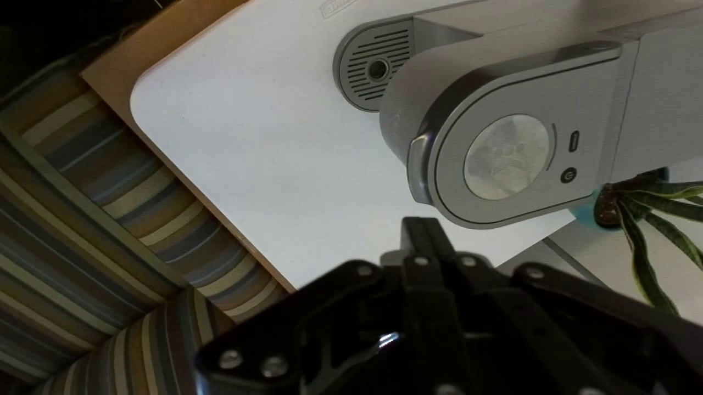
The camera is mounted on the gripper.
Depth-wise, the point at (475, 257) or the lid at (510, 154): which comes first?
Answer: point at (475, 257)
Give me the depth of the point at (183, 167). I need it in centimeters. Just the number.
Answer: 54.0
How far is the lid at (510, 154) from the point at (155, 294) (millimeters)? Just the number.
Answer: 908
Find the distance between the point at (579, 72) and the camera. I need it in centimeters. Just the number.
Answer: 25.3
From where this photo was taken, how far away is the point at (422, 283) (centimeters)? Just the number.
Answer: 11.4
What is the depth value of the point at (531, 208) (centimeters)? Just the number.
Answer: 29.3
